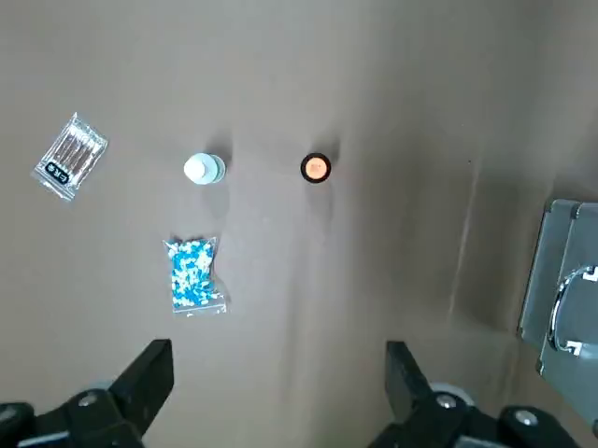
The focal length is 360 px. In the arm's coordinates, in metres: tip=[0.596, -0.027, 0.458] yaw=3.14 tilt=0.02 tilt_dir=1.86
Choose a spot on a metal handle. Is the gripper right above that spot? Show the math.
Metal handle: pixel (574, 345)
Going straight down, the gripper lands at: (299, 220)
Offset right in the picture ≈ 0.336 m
Offset up in the picture ≈ -0.132 m
Picture right, in the arm's axes = (cos(yaw), sin(yaw)) = (cos(3.14), sin(3.14)) = (-1.000, 0.002)
Picture up, in the arm's axes = (-sin(yaw), cos(yaw)) = (-0.002, -1.000)
Move = offset right × picture right + offset up × picture up = 0.336 × (-1.000, 0.002) + (-0.132) × (-0.002, -1.000) = (-0.336, 0.133) m
Target = tip + move = (0.596, -0.027) + (-0.336, 0.133) = (0.260, 0.106) m
Distance to move = √((-0.336)² + 0.133²) = 0.361 m
Lined up (within 0.02 m)? 0.361 ≥ 0.02, so no
